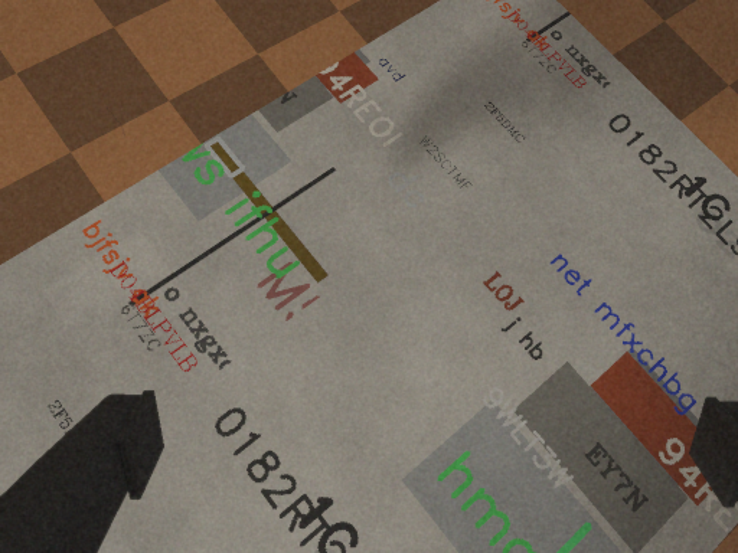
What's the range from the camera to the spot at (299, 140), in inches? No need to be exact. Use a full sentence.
From the viewpoint of this photo, the spot at (299, 140) is 9 in away.

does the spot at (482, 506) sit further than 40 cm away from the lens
No.

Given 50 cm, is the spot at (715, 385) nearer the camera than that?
Yes.

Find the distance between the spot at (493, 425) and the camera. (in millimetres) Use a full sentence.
In this image, the depth of the spot at (493, 425) is roughly 197 mm.

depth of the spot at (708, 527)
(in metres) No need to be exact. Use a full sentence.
The distance from the camera to the spot at (708, 527) is 0.19 m.

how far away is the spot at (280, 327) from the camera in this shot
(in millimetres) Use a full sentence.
Along the camera's viewing axis, the spot at (280, 327) is 200 mm out.

